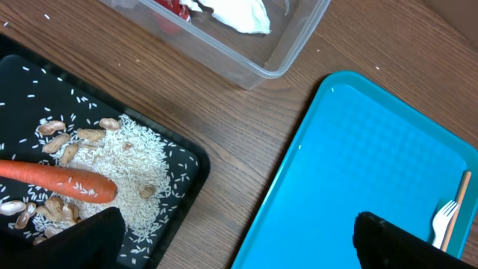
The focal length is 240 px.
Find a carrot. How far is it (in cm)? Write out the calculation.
Location: (48, 176)
Edges: (55, 190), (60, 167)
Size in pixels = √((60 - 55)² + (190 - 167)²) = 24 px
Real size ≈ 2.4 cm
Distance = focal length · real size / size in pixels = 240 · 2.4 / 24 = 24.0 cm
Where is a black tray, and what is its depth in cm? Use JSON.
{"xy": [22, 111], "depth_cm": 26.6}
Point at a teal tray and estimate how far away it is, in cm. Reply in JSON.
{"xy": [376, 161], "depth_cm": 35.1}
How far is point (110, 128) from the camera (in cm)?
27.8
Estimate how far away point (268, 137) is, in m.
0.323
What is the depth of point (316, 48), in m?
0.348
